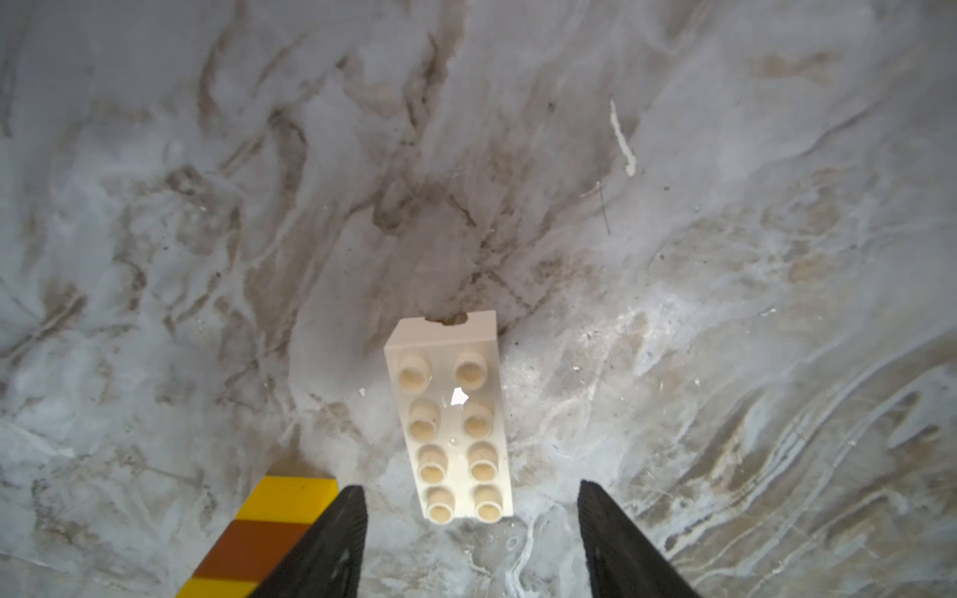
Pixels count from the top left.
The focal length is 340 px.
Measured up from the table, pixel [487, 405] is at 1.9 cm.
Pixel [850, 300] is 0.0 cm above the table.
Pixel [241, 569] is 3.5 cm above the table.
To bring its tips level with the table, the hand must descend 3.2 cm.
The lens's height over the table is 10.0 cm.
